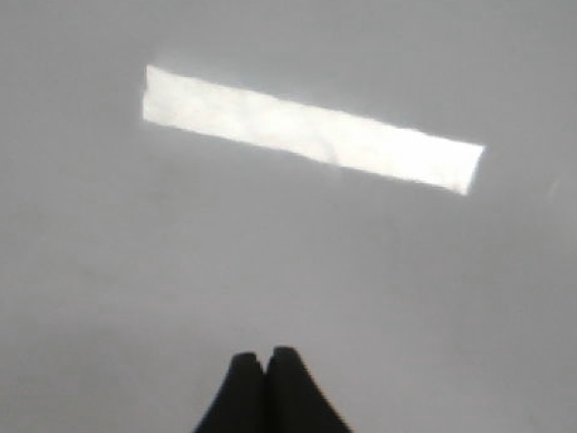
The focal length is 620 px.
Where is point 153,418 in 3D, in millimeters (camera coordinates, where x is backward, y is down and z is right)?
(-199, 66, -44)

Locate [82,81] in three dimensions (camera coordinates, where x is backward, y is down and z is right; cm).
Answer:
(-22.9, -5.0, -7.7)

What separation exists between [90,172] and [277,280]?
0.077m

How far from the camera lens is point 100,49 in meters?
0.234

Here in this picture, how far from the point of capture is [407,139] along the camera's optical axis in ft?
0.781

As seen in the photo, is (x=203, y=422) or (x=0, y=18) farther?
(x=0, y=18)

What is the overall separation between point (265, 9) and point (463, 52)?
0.269 feet

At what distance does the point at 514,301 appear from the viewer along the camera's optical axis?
22.6cm

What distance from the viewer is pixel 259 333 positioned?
8.29 inches

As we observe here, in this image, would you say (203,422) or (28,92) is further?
(28,92)

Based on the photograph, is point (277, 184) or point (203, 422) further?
point (277, 184)

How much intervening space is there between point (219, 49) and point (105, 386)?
13.1cm

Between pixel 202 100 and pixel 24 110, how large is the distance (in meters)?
0.064

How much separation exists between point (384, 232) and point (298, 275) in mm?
36

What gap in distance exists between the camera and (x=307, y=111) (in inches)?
9.31

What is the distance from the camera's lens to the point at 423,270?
0.736 feet

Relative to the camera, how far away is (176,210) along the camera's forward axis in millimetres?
219

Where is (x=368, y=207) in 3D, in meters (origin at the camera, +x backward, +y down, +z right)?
(-0.229, -0.003, 0.029)

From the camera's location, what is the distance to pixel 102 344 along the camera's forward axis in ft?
0.663

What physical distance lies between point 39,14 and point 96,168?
6.7 cm

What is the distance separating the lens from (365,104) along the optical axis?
242mm
